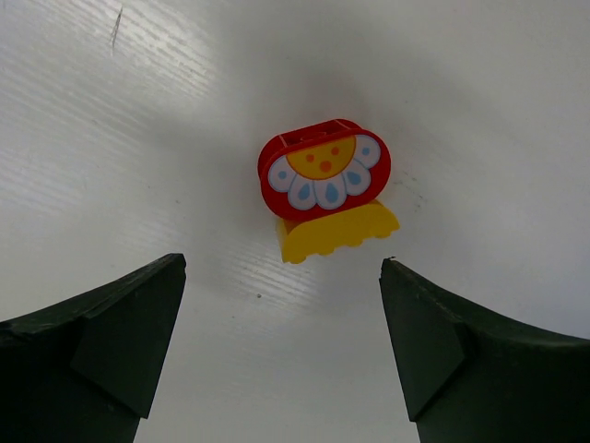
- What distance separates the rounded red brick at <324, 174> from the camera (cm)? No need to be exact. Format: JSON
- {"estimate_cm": 17}
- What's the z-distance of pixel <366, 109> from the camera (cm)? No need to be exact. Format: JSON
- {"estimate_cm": 19}
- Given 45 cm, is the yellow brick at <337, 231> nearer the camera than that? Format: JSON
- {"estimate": true}
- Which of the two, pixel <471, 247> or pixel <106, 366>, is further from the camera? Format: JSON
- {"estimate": "pixel <471, 247>"}
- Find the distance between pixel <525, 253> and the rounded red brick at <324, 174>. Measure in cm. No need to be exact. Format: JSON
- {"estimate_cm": 17}
